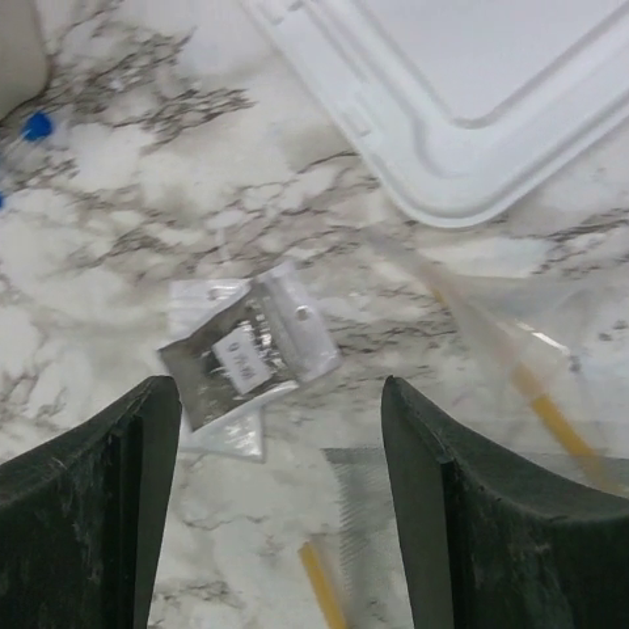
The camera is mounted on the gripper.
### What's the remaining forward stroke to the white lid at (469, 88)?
approximately 14.4 centimetres

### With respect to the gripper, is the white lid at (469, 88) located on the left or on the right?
right

